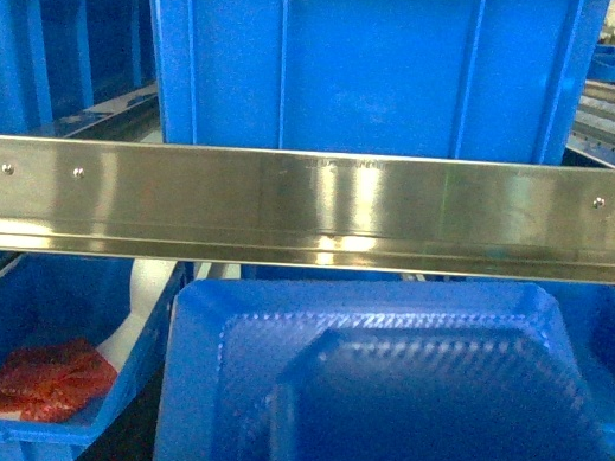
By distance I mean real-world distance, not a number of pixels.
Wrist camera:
distance from pixel [21, 371] to pixel [267, 24] is roughly 0.811 m
Along the viewing axis, pixel [591, 122] lies beyond pixel [256, 79] by 0.441 m.
The camera is separated from pixel [21, 371] by 0.842 m.
Measured from the camera, pixel [505, 405] is 0.068 m away.
Looking at pixel [249, 349] and pixel [219, 104], the one further back is pixel [219, 104].
The photo places pixel [267, 24] at a depth of 0.320 m.
The direct distance between pixel [249, 349] and pixel [591, 122] works out to 0.861 m.
